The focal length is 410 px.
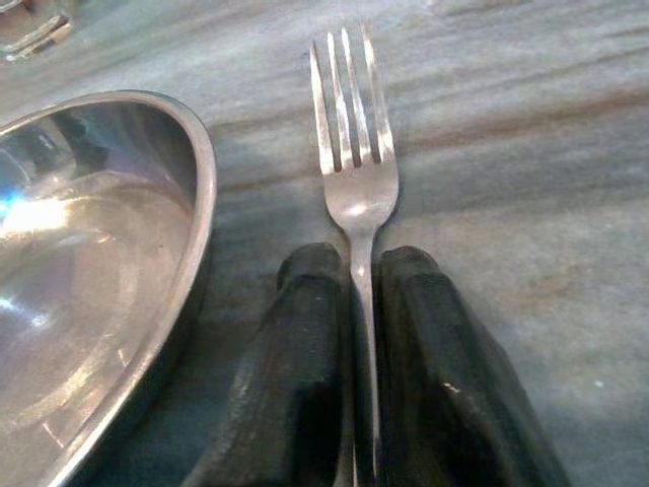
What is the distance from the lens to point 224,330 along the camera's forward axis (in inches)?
4.04

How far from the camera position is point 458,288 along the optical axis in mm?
91

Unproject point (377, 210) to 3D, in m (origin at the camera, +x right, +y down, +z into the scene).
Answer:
(0.015, -0.008, 0.115)

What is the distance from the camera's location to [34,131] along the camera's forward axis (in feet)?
0.473

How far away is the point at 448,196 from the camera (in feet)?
0.352

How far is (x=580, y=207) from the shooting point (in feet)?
0.313

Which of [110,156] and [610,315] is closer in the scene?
[610,315]

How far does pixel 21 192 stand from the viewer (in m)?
0.150

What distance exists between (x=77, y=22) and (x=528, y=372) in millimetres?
361

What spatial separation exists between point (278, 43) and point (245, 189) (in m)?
0.092

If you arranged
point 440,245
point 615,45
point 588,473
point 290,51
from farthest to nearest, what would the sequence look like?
point 290,51
point 615,45
point 440,245
point 588,473

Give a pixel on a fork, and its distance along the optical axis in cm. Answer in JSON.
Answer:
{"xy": [362, 193], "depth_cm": 12.0}

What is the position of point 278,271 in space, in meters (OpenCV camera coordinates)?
(-0.012, 0.009, 0.106)

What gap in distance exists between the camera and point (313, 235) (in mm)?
114

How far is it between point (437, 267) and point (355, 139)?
0.194 feet

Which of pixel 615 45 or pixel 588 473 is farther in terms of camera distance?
pixel 615 45

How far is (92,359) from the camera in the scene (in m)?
0.111
